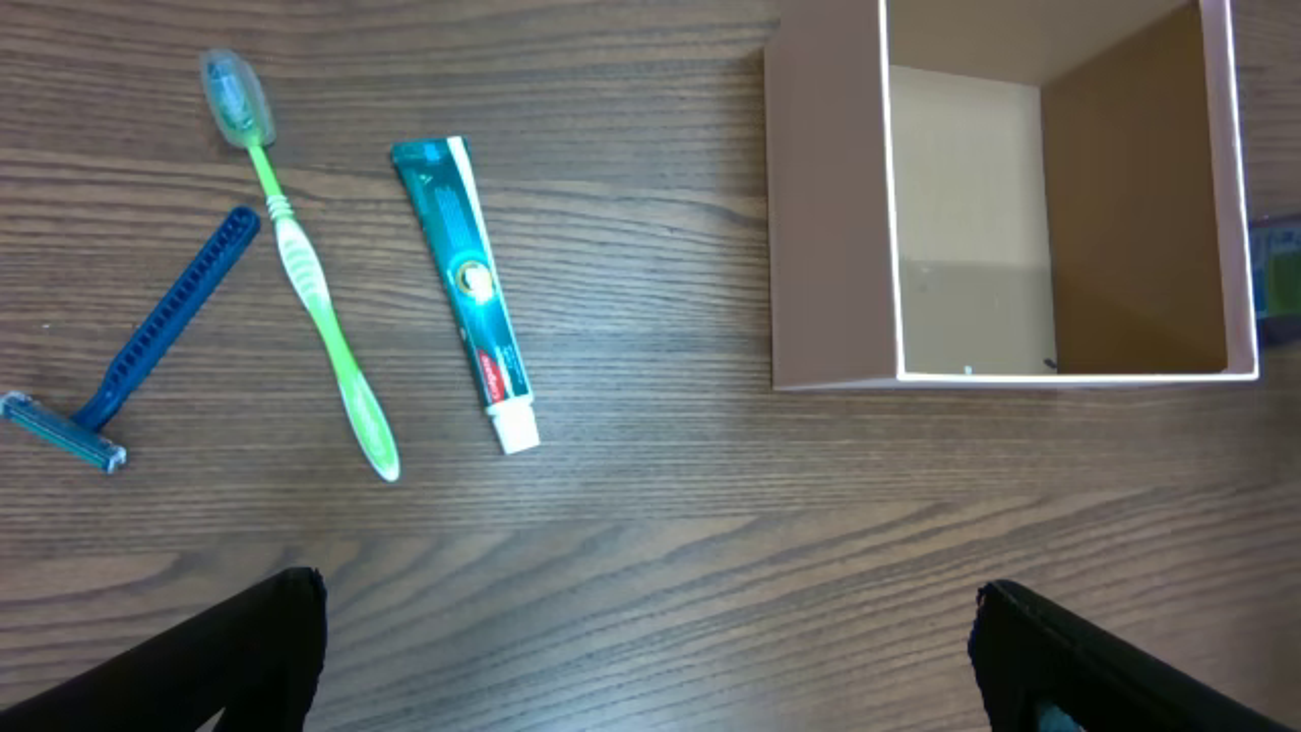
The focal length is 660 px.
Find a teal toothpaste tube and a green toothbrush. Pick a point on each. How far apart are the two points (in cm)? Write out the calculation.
Teal toothpaste tube: pixel (431, 161), depth ~ 29.2 cm
Green toothbrush: pixel (236, 100), depth ~ 26.0 cm
Difference in the image plane ~ 6.9 cm
Depth difference = 29.2 - 26.0 = 3.2 cm
Total distance = sqrt(difference in the image plane**2 + depth difference**2) = sqrt(6.9**2 + 3.2**2) = 7.6 cm
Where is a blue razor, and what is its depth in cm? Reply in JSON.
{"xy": [74, 434], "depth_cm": 24.1}
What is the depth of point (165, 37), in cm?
27.5
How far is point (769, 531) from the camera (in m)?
0.331
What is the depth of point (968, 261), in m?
0.374
